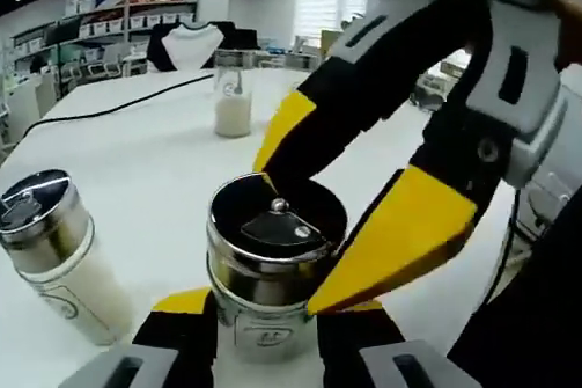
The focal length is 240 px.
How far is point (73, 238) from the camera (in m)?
0.068
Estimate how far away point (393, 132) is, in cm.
45.5
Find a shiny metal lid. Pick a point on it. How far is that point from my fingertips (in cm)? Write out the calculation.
Where the fingertips would meet: at (264, 277), depth ≈ 12.4 cm
Shiny metal lid: at (275, 238), depth ≈ 6.5 cm
Forward = object depth - fingertip depth = 6.5 - 12.4 = -5.9 cm
Right of the fingertips ≈ 0.4 cm
Down from the fingertips ≈ -3.6 cm
Distance = √(forward² + right² + down²) = √((-5.9)² + 0.4² + (-3.6)²) = 6.9 cm
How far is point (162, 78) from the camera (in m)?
0.793
